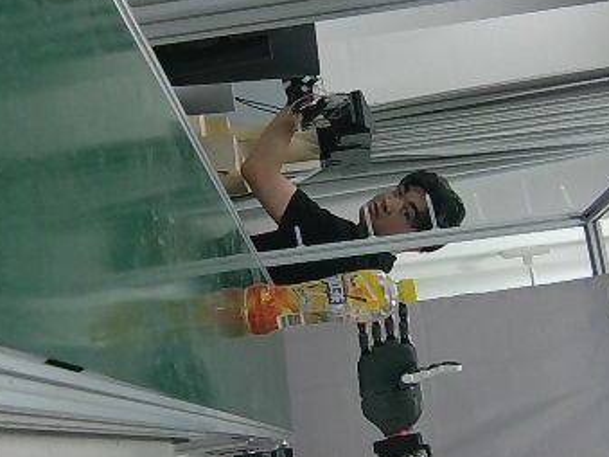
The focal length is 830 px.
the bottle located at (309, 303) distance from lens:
1.2 m
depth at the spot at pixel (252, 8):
0.8 m
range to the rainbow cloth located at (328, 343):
Rainbow cloth not found
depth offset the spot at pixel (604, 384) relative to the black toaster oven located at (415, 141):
Not visible
